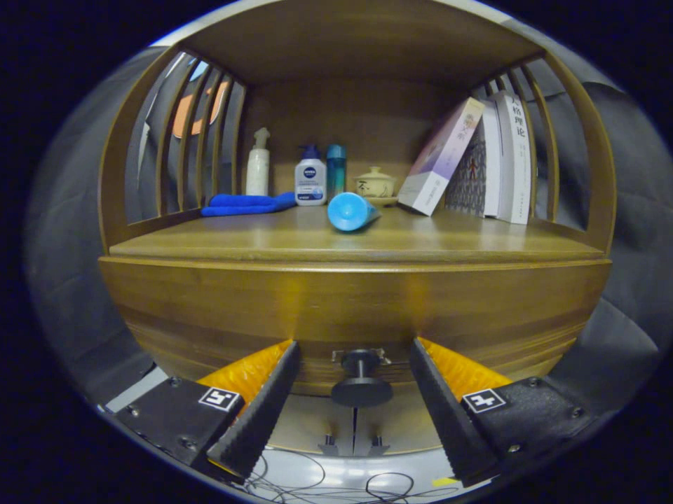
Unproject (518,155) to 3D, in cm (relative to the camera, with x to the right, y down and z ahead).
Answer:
(26.0, -16.9, 21.7)

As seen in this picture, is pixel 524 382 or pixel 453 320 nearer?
pixel 524 382

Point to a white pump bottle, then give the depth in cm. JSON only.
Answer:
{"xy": [258, 166], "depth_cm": 39.7}

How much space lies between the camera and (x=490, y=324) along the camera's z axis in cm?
12.4

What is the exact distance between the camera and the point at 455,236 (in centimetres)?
15.5

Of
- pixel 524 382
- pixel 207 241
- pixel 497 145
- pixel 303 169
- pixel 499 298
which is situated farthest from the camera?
pixel 303 169

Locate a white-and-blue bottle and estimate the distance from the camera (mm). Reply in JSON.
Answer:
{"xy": [310, 180], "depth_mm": 407}

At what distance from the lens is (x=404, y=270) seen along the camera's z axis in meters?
0.116

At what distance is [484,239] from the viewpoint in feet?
0.483

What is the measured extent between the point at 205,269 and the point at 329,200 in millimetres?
346

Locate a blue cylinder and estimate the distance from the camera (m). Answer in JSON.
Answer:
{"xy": [351, 211], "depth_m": 0.160}

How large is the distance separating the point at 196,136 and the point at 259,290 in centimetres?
34.7

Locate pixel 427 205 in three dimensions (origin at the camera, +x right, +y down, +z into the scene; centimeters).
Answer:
(11.8, -7.2, 27.5)

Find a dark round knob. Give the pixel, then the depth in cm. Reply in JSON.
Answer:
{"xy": [361, 381], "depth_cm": 9.6}

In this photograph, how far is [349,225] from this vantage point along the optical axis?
16.2cm

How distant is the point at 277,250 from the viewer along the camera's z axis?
0.128 m

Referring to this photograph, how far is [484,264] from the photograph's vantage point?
0.379ft

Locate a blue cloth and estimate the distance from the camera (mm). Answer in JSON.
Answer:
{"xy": [246, 204], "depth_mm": 331}

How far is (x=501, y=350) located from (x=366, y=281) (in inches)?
5.66

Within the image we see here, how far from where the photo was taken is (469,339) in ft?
0.423

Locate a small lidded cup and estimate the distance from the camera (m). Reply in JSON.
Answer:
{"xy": [374, 183], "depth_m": 0.362}

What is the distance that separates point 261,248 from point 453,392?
133 millimetres

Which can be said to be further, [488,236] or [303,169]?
[303,169]
